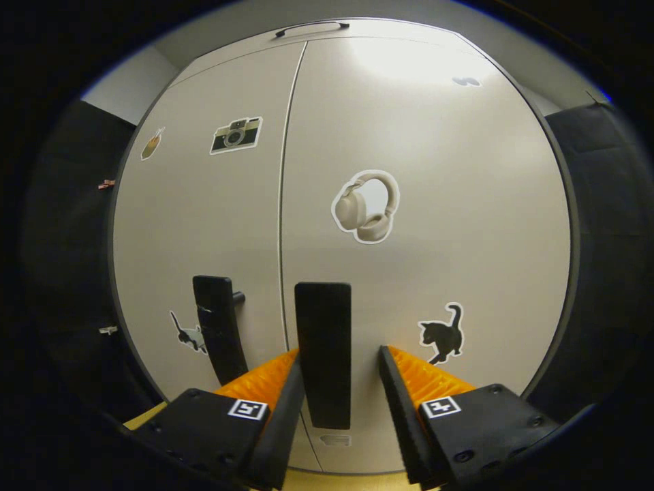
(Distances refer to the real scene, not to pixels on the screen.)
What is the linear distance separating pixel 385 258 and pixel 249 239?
0.317 feet

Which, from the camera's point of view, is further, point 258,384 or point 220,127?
point 220,127

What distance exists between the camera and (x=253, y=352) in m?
0.153

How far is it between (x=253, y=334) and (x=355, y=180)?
0.152 m

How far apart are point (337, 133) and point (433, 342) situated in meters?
0.189

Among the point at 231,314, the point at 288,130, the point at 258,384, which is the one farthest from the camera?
the point at 288,130

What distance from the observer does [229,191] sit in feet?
0.510

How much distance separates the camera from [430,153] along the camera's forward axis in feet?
0.429

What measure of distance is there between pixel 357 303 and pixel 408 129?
14.9cm

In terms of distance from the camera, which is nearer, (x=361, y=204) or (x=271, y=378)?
(x=271, y=378)

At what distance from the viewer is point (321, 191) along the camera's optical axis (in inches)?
5.66

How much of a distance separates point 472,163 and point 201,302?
218mm

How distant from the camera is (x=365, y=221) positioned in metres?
0.139

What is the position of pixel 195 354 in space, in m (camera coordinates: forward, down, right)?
(0.166, 0.124, -0.137)

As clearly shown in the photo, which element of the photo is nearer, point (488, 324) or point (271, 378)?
point (271, 378)

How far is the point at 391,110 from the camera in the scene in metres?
0.135

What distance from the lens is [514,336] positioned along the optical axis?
4.59 inches

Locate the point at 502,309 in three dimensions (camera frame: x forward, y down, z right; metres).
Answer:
(0.120, 0.056, 0.134)

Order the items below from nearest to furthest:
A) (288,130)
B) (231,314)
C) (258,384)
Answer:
(258,384), (231,314), (288,130)

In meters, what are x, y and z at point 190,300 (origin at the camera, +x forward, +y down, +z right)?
(0.163, 0.055, -0.125)

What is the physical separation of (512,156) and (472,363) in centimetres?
20.1

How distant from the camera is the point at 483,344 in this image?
0.402ft

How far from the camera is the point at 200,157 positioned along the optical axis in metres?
0.162
